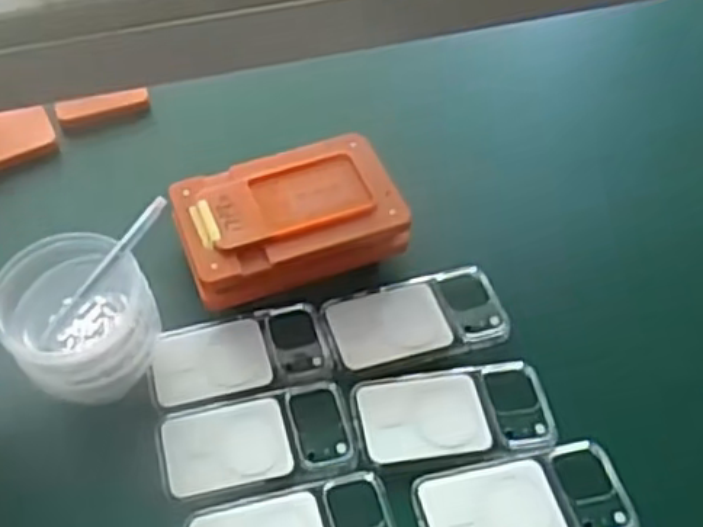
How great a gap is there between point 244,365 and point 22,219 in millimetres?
327

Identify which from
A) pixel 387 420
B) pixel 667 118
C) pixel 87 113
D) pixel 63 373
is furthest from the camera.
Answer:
pixel 667 118

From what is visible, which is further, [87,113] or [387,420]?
[87,113]

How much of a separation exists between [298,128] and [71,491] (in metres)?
0.67

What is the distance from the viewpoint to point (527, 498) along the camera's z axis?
0.68 metres

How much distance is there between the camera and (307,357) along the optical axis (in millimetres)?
738

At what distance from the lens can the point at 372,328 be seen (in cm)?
75.7

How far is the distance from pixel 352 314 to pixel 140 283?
7.73 inches

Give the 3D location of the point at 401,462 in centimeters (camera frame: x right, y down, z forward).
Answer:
(3.6, 15.1, 69.9)

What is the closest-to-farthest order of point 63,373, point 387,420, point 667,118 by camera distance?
point 63,373, point 387,420, point 667,118

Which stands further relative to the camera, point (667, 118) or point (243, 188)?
point (667, 118)

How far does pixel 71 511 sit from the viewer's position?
0.69m

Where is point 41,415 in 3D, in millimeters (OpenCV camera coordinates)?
(-260, 128, 720)

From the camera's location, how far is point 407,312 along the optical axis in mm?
770

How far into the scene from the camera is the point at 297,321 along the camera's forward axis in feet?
2.48

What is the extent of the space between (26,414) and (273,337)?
217mm

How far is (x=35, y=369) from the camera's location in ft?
2.11

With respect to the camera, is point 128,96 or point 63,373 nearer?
point 63,373

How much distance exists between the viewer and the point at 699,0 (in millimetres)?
1052

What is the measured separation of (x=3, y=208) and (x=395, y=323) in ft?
1.39

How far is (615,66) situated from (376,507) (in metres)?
0.69

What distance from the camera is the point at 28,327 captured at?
65.7cm

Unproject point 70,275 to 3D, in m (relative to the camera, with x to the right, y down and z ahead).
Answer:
(-0.224, 0.010, 0.679)
